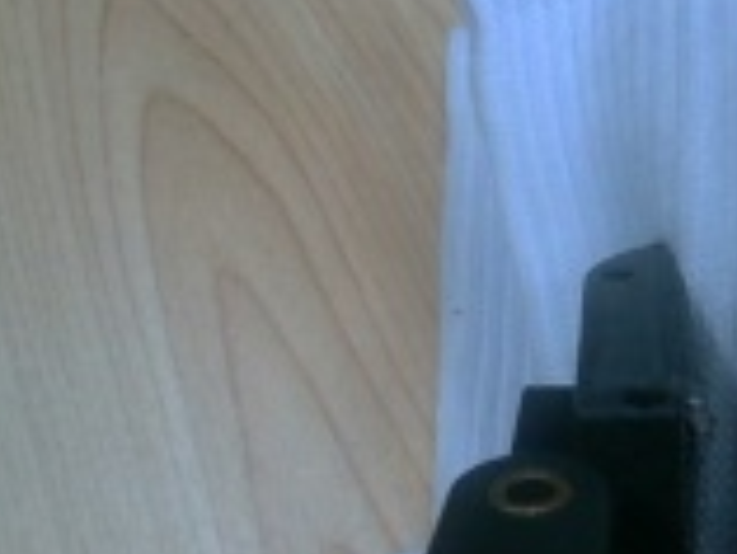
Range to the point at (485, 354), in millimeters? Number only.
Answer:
146
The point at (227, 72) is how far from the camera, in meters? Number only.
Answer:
0.192
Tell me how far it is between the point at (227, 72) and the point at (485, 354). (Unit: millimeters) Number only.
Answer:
77
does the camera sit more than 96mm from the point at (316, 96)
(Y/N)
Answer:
Y
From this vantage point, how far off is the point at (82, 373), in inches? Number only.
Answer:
6.7
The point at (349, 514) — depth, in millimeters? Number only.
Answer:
150
